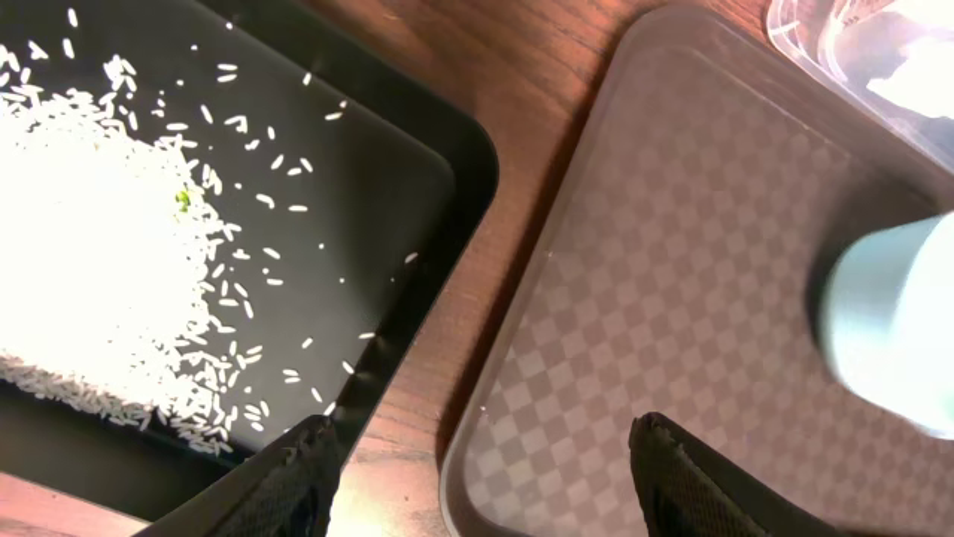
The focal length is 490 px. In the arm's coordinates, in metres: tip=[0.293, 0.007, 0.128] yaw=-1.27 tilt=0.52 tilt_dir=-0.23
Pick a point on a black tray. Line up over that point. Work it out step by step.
Black tray: pixel (433, 164)
Spot straight below the gripper: (408, 350)
Offset right in the image ~ 0.016 m
Offset up in the image ~ 0.081 m
Image right, in the arm's axes = (cos(yaw), sin(yaw)) = (cos(-1.27), sin(-1.27)) = (0.296, -0.955)
Image up, in the arm's axes = (-sin(yaw), cos(yaw)) = (0.955, 0.296)
Move = offset right * image right + offset up * image up = 0.016 * (0.296, -0.955) + 0.081 * (0.955, 0.296) = (0.082, 0.009) m
Target = tip + move = (0.293, 0.007) + (0.082, 0.009) = (0.375, 0.016) m
Distance to move = sqrt(0.082**2 + 0.009**2) = 0.082 m
Lined up before moving (within 0.02 m)? 0.082 >= 0.02, so no
